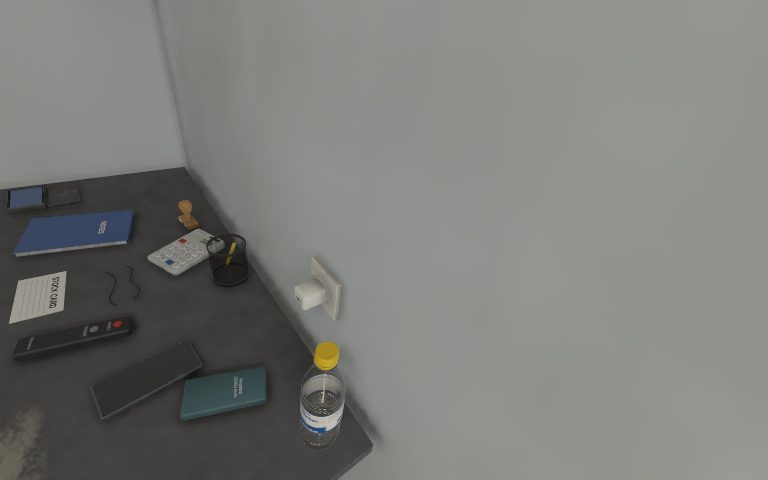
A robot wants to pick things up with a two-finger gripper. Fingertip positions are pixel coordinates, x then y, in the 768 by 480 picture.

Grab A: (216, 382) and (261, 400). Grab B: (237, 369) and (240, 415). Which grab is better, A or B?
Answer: B

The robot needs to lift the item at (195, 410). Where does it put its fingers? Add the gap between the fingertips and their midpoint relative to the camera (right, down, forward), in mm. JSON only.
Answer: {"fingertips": [[229, 418], [230, 370]], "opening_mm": 87, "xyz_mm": [-266, 265, 572]}

